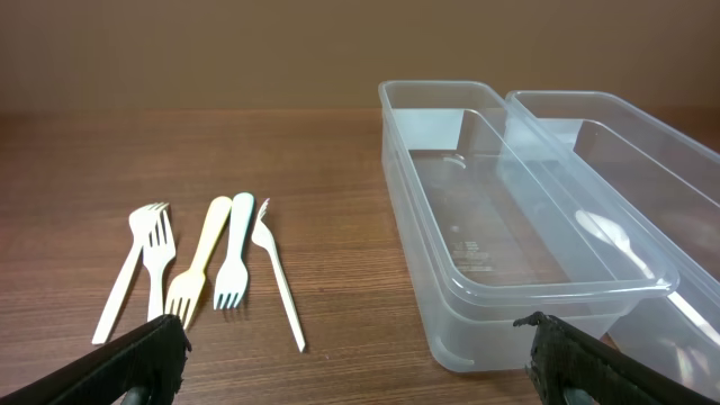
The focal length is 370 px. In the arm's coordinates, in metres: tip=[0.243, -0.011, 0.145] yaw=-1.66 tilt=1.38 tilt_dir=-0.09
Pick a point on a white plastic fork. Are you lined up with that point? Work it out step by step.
White plastic fork: at (231, 281)
Going straight down, the gripper lands: below the picture
Error right in the picture ≈ -0.100 m
Error up in the picture ≈ 0.144 m
Picture right, in the arm's axes = (cos(yaw), sin(yaw)) = (cos(-1.66), sin(-1.66)) = (-0.089, -0.996)
Picture up, in the arm's axes = (-sin(yaw), cos(yaw)) = (0.996, -0.089)
Move = error right × picture right + error up × picture up = -0.100 × (-0.089, -0.996) + 0.144 × (0.996, -0.089) = (0.152, 0.087) m
Goal = tip + move = (0.243, -0.011) + (0.152, 0.087) = (0.395, 0.076) m
Distance to move = √(0.152² + 0.087²) = 0.175 m
Lined up (within 0.02 m)? 0.175 ≥ 0.02, so no
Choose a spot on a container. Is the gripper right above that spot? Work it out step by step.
Container: at (506, 259)
Going straight down, the gripper lands: below the picture
Error right in the picture ≈ 0.142 m
Error up in the picture ≈ 0.185 m
Picture right, in the arm's axes = (cos(yaw), sin(yaw)) = (cos(-1.66), sin(-1.66)) = (-0.089, -0.996)
Picture up, in the arm's axes = (-sin(yaw), cos(yaw)) = (0.996, -0.089)
Move = error right × picture right + error up × picture up = 0.142 × (-0.089, -0.996) + 0.185 × (0.996, -0.089) = (0.172, -0.158) m
Goal = tip + move = (0.243, -0.011) + (0.172, -0.158) = (0.415, -0.169) m
Distance to move = √(0.172² + (-0.158)²) = 0.234 m
Lined up (within 0.02 m)? 0.234 ≥ 0.02, so no
